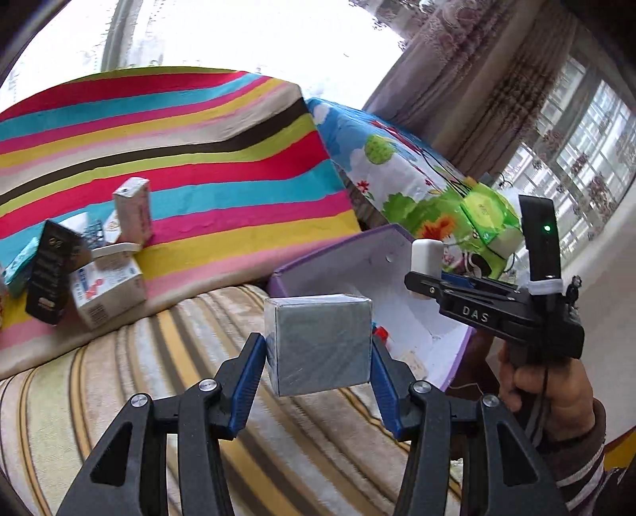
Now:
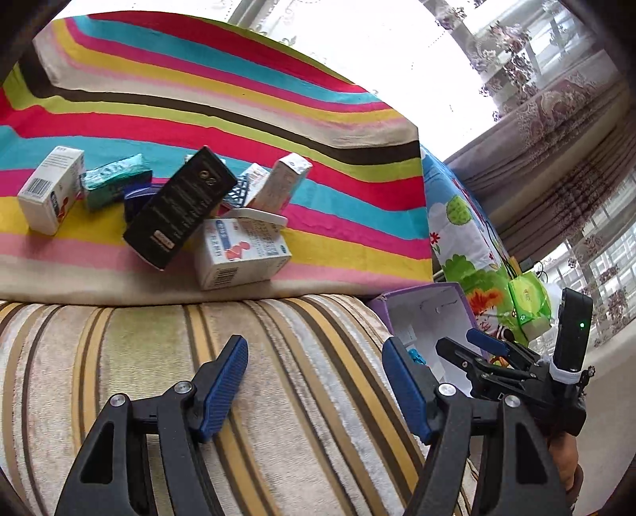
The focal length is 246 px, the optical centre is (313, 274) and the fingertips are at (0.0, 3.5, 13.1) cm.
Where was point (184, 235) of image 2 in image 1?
[58, 293]
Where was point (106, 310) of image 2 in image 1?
[32, 372]
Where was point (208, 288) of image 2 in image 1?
[94, 326]
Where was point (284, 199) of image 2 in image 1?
[137, 222]
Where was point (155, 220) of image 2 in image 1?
[37, 290]
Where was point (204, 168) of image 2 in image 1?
[51, 236]
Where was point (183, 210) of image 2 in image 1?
[48, 275]
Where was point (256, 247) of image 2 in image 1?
[109, 279]
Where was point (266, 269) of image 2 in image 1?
[131, 293]
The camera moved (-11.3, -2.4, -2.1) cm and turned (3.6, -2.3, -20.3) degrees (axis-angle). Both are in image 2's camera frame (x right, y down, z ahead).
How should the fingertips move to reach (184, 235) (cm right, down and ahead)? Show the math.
Match in image 1: (58, 293)
Lens distortion: too large to triangulate
Depth by eye ~ 14.4 cm
Right of the camera ~ -8.5 cm
Down from the camera ~ -2.6 cm
Offset = (right, down, depth) - fingertips = (-8.5, -2.6, 14.4) - (0.0, 3.5, 13.1) = (-8.5, -6.1, 1.3) cm
Between the fingers? no
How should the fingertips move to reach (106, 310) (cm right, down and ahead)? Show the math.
Match in image 1: (32, 372)
Lens distortion: too large to triangulate
Depth by eye ~ 11.7 cm
Right of the camera ~ -13.6 cm
Down from the camera ~ 2.3 cm
Offset = (right, down, depth) - fingertips = (-13.6, 2.3, 11.7) - (0.0, 3.5, 13.1) = (-13.6, -1.2, -1.4) cm
Between the fingers? no
